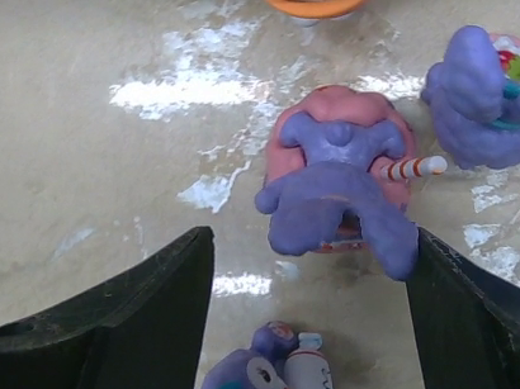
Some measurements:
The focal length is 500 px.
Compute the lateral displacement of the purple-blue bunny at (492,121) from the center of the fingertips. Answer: Right: 49 mm.
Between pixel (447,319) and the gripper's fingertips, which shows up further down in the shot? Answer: Pixel (447,319).
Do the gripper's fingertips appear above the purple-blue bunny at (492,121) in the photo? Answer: No.
